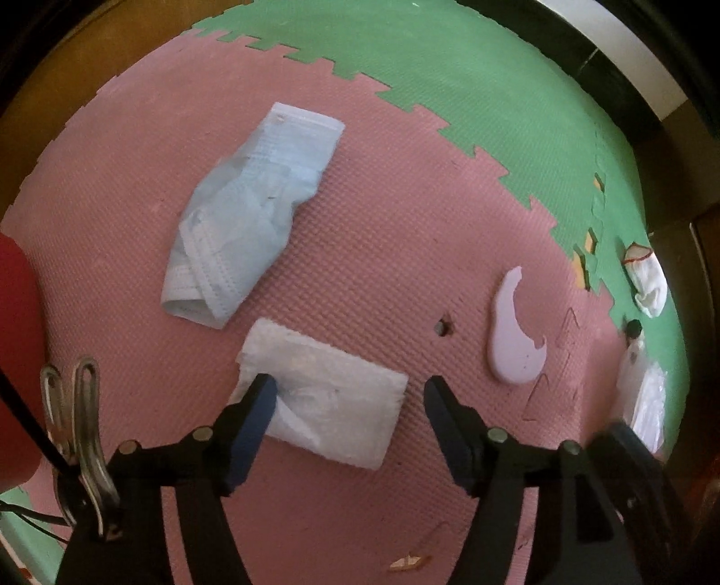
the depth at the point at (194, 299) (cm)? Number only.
11.3
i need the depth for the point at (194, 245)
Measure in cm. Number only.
11.5
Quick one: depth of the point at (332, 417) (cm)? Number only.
12.0
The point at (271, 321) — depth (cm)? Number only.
12.8
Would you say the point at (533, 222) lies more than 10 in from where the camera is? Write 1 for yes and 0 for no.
0
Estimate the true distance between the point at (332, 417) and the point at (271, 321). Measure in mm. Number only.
53
